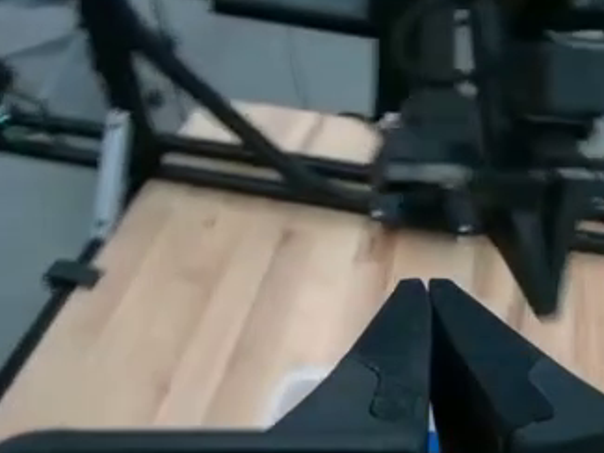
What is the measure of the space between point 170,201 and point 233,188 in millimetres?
81

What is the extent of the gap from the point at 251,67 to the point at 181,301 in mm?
1928

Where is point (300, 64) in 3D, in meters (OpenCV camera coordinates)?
(-0.003, -0.668, 2.478)

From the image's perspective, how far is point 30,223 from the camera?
6.619ft

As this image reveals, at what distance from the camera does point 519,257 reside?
0.329 meters

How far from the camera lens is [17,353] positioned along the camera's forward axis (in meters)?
0.656

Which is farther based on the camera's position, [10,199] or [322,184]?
[10,199]

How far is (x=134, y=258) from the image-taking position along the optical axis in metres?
0.735

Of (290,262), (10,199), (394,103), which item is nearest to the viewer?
(290,262)

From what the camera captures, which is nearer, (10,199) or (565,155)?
(565,155)

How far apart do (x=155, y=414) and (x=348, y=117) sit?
49.9 cm

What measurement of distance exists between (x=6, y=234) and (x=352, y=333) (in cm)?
165.2

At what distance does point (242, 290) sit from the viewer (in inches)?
27.35

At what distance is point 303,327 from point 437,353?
580mm

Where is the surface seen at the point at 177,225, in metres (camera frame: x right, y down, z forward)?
(-0.150, -0.002, 0.767)

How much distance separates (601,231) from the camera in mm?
716

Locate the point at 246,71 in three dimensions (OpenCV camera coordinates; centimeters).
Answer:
(-21.8, -62.4, 245.2)

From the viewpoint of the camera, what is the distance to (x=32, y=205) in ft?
6.813

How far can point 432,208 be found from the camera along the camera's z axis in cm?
73.3

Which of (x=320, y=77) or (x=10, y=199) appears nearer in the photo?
(x=10, y=199)

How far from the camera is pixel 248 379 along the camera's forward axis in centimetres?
62.0

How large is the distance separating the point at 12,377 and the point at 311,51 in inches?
84.36

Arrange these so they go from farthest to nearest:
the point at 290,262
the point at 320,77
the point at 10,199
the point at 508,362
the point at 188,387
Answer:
the point at 320,77
the point at 10,199
the point at 290,262
the point at 188,387
the point at 508,362
